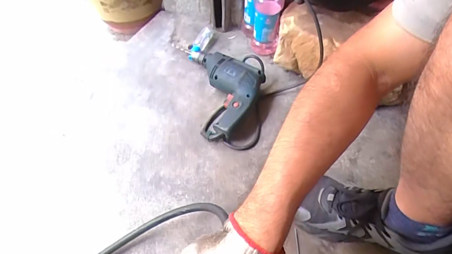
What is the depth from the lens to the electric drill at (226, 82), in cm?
71.3
